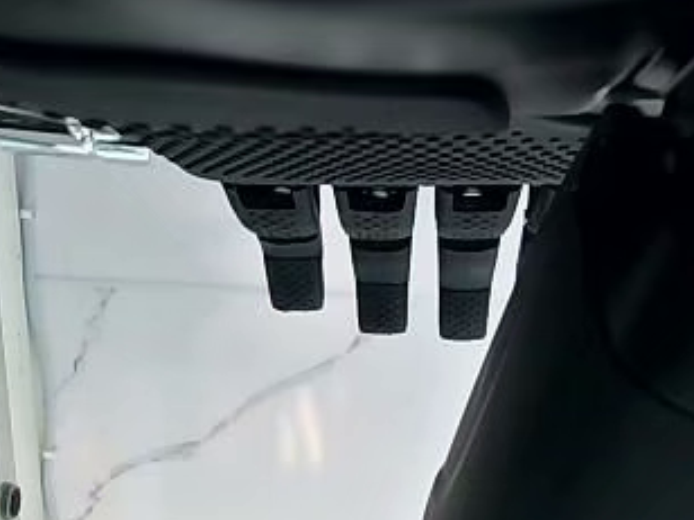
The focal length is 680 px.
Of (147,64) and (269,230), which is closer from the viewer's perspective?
(147,64)

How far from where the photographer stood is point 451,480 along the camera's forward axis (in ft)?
0.256

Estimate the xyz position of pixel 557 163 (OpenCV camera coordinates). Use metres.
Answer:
(0.029, -0.013, 0.091)

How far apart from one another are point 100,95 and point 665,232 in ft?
0.178

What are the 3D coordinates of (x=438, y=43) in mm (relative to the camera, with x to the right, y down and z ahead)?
(8, -19, 61)

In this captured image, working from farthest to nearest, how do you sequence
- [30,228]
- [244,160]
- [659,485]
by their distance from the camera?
[30,228]
[244,160]
[659,485]

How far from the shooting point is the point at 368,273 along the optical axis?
18.9 centimetres

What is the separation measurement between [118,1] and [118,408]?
64.0 centimetres

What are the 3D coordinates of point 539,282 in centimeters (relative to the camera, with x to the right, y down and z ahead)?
(1.9, 0.2, 6.5)

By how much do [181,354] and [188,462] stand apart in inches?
4.64

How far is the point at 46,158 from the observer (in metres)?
0.569

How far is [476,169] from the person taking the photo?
0.099 m

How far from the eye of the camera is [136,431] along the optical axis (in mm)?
661

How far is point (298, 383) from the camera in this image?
67.7 cm

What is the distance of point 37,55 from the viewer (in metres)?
0.067

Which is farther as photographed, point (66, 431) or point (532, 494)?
point (66, 431)

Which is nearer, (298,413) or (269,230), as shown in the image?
(269,230)

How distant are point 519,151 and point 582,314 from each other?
0.035 m

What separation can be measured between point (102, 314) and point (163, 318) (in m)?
0.049

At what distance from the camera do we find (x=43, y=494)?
0.658m

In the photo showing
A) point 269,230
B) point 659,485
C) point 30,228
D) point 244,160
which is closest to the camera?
point 659,485

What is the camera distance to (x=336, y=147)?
0.311 ft

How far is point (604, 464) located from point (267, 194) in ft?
0.280
